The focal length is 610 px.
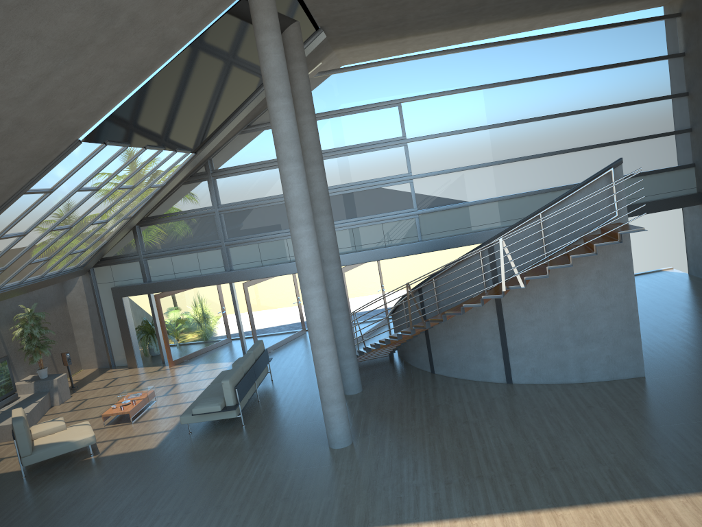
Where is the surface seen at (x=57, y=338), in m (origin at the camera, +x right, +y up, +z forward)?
(-7.99, -2.04, 16.53)

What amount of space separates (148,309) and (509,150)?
1833 centimetres

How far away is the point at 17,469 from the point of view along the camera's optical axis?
10709 millimetres

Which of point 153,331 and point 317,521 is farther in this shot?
point 153,331

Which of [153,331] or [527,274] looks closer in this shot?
[527,274]

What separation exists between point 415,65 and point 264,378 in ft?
26.9

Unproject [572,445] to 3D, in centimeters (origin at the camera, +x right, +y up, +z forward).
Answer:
(298, -246, 821)

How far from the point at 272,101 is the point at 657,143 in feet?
36.5

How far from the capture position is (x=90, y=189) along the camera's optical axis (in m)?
11.1

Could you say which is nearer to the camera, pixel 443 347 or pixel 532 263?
pixel 532 263

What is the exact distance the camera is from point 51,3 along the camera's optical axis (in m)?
5.83

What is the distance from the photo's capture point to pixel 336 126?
14896 mm

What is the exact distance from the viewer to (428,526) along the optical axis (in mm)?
6897

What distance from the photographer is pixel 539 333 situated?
409 inches

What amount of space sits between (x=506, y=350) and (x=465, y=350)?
0.83 meters

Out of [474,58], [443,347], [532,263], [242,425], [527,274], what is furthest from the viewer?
[474,58]

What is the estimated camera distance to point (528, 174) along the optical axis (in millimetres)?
15163

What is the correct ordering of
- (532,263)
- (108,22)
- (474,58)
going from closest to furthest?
(108,22), (532,263), (474,58)

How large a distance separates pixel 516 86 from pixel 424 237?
14.1 feet

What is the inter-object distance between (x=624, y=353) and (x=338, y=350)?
501cm

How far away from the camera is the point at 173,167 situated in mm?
13765

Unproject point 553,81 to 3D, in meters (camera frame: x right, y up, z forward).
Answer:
(4.98, 4.47, 14.94)

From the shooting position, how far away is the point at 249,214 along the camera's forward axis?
1546cm
